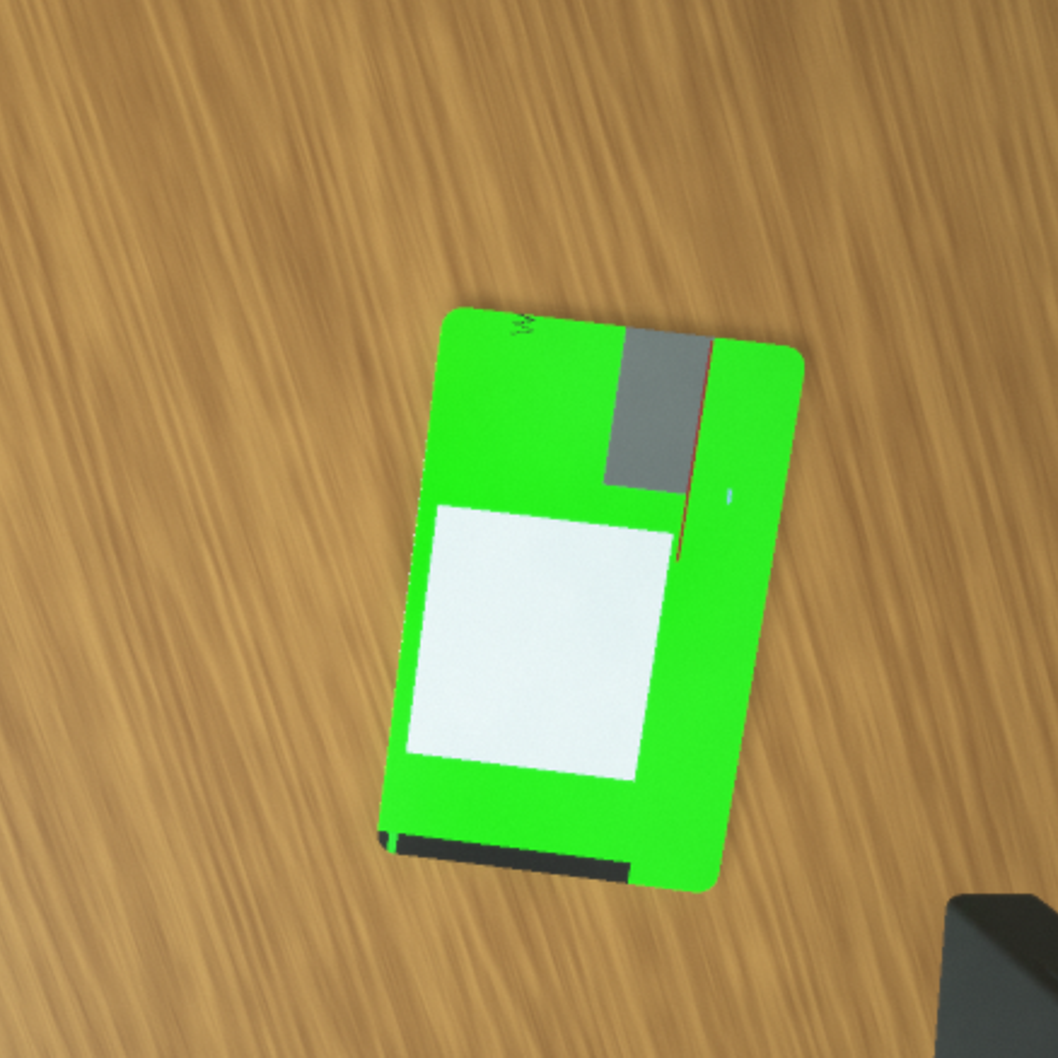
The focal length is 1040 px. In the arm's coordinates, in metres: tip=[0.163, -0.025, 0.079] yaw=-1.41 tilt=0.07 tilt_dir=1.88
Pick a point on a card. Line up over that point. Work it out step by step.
Card: pixel (585, 597)
Spot straight below the gripper: (367, 709)
Offset right in the picture ≈ 0.033 m
Offset up in the picture ≈ 0.019 m
Picture right, in the arm's axes = (cos(yaw), sin(yaw)) = (cos(-1.41), sin(-1.41)) = (0.160, -0.987)
Picture up, in the arm's axes = (-sin(yaw), cos(yaw)) = (0.987, 0.160)
Move = offset right · picture right + offset up · picture up = 0.033 · (0.160, -0.987) + 0.019 · (0.987, 0.160) = (0.024, -0.030) m
Target = tip + move = (0.163, -0.025) + (0.024, -0.030) = (0.187, -0.055) m
Distance to move = √(0.024² + (-0.030)²) = 0.038 m
Lined up to begin with (within 0.02 m)? 0.038 ≥ 0.02, so no
